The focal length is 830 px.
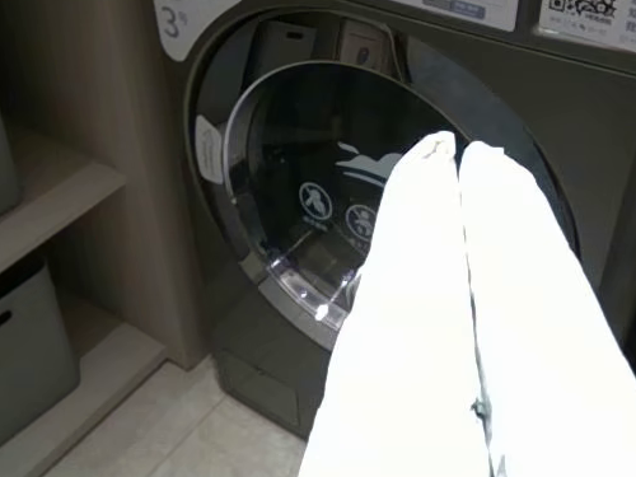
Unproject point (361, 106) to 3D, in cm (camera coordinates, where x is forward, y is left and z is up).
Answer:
(92.6, -4.9, 14.7)

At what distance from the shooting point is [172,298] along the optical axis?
142.2 cm

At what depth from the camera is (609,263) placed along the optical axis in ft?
2.80

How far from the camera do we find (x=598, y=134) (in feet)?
2.51

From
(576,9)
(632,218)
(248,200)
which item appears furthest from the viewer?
(248,200)

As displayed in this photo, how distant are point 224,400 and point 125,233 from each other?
0.34 m

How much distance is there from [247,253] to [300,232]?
10.5cm

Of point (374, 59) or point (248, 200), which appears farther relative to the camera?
point (248, 200)

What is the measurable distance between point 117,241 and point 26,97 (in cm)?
26.8

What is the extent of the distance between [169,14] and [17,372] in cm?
65.1

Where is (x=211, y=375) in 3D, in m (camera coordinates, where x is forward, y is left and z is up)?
(1.536, 0.190, -0.249)

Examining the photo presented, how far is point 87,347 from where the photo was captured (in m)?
1.54

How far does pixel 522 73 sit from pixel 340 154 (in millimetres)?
286

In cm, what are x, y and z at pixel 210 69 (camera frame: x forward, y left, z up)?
(101.8, 12.9, 20.4)

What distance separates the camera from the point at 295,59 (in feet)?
3.04

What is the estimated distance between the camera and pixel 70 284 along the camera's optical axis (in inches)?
64.15

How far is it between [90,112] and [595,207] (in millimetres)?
753

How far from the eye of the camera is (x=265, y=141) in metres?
1.06

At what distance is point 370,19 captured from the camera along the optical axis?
825 mm

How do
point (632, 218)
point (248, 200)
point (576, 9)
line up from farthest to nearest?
point (248, 200) → point (632, 218) → point (576, 9)

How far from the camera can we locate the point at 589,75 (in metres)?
0.73

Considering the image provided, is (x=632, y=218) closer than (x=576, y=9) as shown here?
No
